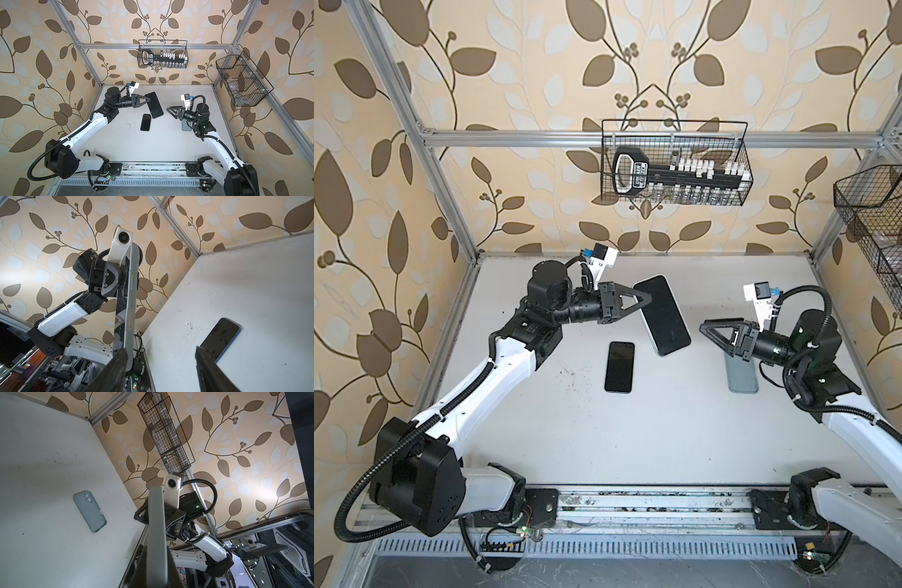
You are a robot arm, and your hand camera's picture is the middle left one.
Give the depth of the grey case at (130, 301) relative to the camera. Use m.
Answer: 0.128
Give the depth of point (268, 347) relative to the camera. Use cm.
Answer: 25.7
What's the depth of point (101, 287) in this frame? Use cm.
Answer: 25.8
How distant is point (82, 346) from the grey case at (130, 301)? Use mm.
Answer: 448
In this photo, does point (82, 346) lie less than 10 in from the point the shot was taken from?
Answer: No.
